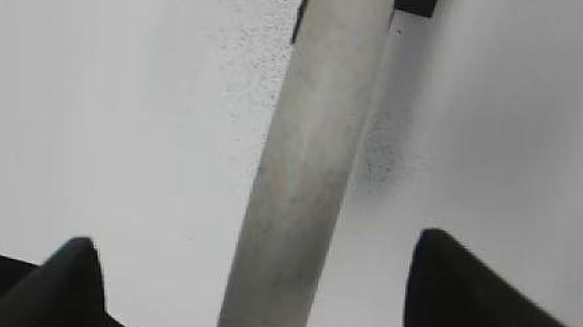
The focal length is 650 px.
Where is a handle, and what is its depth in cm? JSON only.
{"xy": [320, 136], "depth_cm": 12.3}
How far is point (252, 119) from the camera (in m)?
0.276
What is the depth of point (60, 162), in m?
0.292
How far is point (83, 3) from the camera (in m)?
0.266
